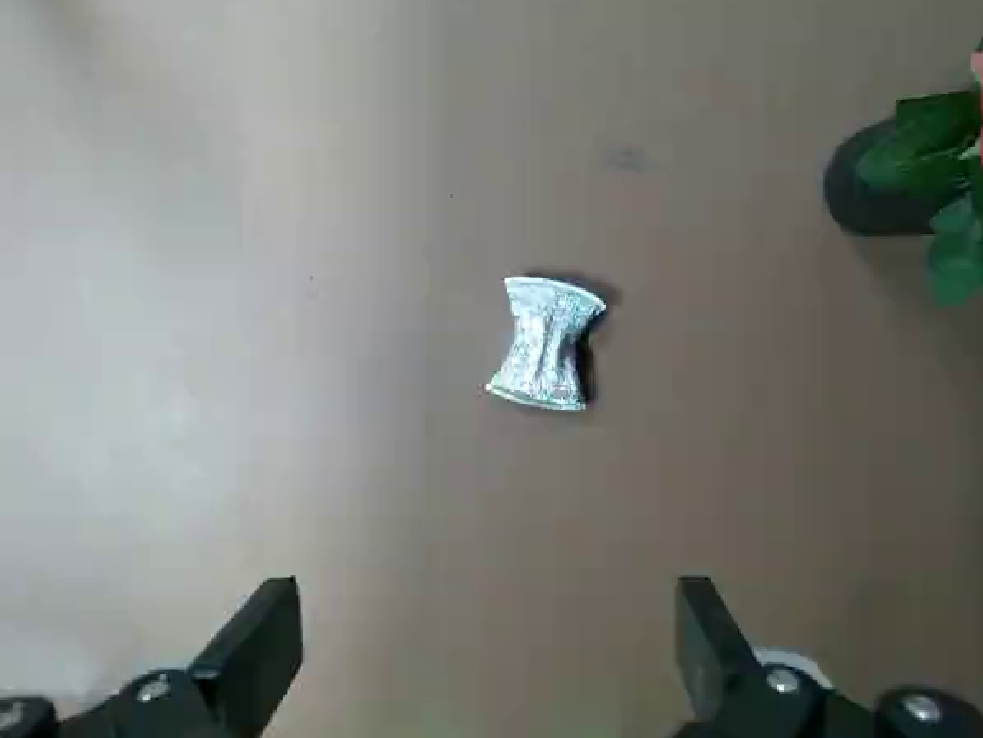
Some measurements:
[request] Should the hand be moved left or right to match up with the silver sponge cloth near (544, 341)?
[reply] Right
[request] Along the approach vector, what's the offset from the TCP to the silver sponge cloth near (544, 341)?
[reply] 44.2 cm
